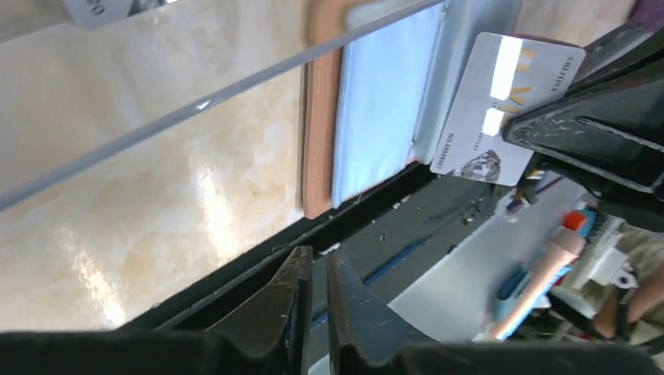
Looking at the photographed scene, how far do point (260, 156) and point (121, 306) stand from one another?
0.277ft

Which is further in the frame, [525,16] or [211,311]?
[525,16]

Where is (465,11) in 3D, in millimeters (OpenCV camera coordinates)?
(66, -87, 215)

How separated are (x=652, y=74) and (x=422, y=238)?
7.28 inches

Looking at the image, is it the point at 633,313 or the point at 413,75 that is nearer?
the point at 413,75

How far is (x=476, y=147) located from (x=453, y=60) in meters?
0.055

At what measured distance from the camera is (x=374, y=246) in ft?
0.975

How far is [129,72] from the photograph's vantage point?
12.5cm

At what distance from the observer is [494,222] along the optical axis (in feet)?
1.516

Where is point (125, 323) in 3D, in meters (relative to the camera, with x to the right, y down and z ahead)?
(-0.089, 0.058, 0.176)

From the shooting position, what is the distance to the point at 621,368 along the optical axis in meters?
0.032

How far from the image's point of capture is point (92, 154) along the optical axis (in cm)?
12.9

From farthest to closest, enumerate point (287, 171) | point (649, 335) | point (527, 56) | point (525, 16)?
1. point (649, 335)
2. point (525, 16)
3. point (527, 56)
4. point (287, 171)

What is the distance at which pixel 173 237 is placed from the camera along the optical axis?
0.169 m

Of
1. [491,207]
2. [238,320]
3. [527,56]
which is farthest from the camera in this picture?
[491,207]

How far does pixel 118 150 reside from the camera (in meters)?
0.135

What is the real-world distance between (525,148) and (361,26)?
0.128 metres

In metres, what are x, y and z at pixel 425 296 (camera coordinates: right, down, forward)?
(0.094, 0.112, 0.431)

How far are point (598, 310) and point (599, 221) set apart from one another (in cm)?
67.1

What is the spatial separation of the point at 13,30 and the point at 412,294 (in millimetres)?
362

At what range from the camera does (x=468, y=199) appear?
368 millimetres

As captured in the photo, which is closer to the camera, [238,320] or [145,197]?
[238,320]

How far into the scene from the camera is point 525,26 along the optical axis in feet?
0.933
